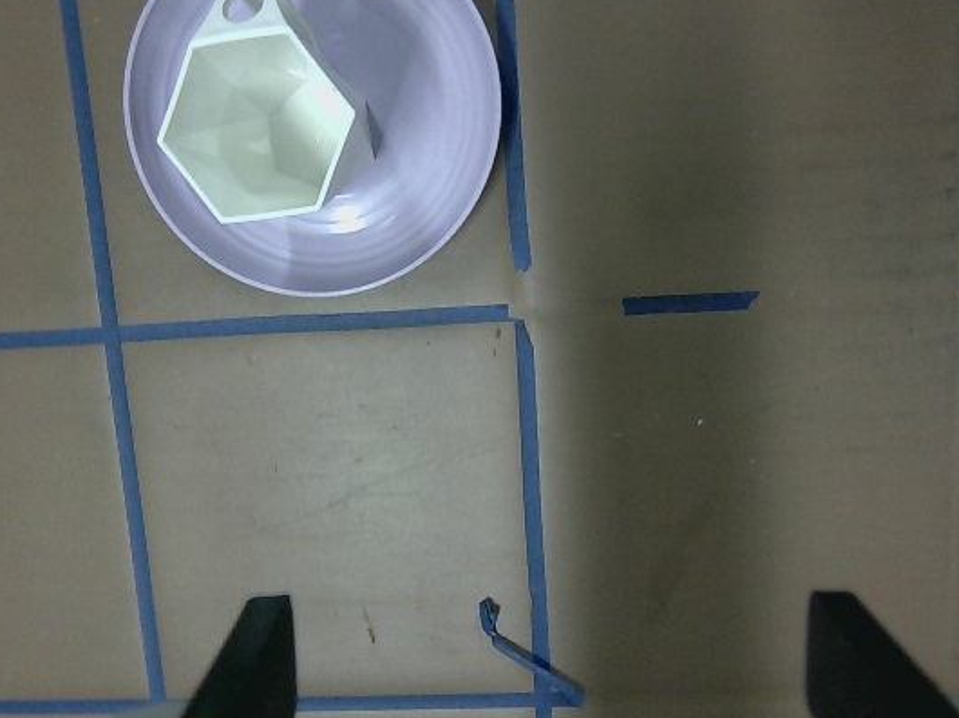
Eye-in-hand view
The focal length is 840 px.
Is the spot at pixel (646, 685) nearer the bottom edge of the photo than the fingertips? yes
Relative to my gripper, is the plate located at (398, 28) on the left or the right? left
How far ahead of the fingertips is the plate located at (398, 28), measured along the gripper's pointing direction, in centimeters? 29.9 cm
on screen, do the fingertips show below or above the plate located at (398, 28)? below
